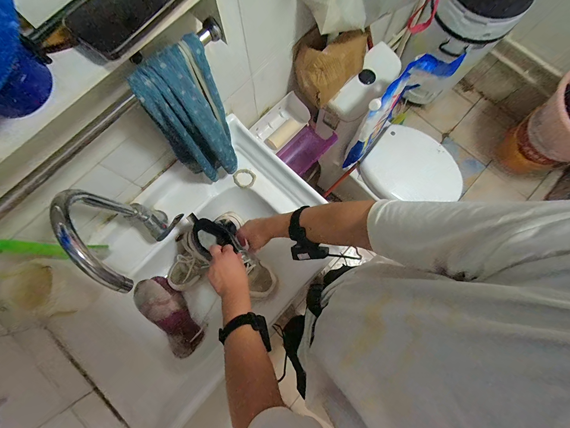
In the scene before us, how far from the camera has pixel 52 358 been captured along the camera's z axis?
55.2 cm

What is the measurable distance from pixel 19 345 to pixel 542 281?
2.703ft

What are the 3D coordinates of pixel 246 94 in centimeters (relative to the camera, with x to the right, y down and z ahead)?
(-10.6, -33.1, 71.3)

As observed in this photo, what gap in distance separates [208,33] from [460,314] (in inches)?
18.54

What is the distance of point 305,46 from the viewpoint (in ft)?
2.247

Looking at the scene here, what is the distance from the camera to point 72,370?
0.564 meters

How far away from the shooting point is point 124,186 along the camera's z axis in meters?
0.593

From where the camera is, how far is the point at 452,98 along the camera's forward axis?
1581mm

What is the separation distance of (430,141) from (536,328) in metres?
1.040

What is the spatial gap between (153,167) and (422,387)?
0.649m

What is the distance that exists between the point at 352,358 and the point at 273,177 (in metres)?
0.510

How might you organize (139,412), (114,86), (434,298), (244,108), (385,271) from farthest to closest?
(244,108) → (139,412) → (114,86) → (385,271) → (434,298)

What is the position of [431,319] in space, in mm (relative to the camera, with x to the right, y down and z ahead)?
(149, 106, 260)

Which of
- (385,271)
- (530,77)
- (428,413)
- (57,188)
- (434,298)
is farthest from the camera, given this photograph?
(530,77)

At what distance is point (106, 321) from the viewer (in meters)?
0.598

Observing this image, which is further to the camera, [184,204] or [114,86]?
[184,204]

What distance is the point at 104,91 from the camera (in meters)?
0.426

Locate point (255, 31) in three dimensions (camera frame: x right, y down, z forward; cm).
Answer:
(-6.6, -40.9, 57.5)

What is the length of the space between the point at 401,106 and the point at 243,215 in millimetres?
1272

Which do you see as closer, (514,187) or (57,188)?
(57,188)

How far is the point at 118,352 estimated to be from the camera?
599 mm

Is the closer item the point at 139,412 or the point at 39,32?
the point at 39,32

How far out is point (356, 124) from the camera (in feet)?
2.876
